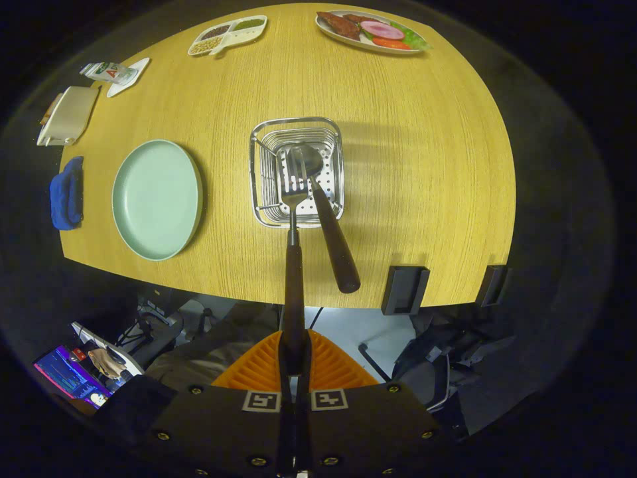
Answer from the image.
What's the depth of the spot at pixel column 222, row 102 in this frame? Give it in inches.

9 inches

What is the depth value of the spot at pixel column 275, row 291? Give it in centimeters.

30 centimeters

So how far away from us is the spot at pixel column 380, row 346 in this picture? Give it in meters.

1.04 meters

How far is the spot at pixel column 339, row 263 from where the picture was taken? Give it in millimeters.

133 millimeters

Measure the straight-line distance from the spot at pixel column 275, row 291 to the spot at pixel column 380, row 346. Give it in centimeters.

104 centimeters

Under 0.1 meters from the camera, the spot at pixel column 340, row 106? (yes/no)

no

